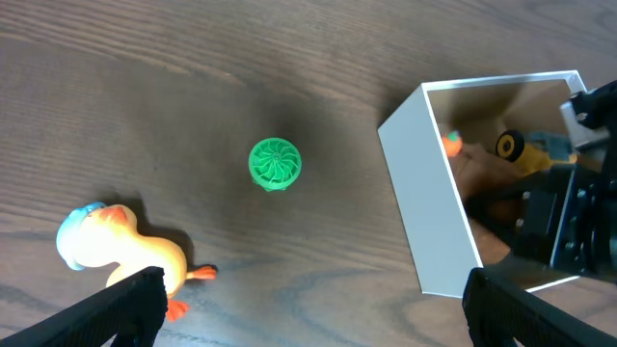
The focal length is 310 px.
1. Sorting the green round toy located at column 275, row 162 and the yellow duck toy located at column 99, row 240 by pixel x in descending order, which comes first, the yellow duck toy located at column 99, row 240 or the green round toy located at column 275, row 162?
The green round toy
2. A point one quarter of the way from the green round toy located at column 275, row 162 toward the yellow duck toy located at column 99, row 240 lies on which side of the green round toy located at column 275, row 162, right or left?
Left
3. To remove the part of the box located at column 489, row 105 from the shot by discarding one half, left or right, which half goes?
Right
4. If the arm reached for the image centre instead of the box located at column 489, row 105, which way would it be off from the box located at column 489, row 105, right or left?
Left
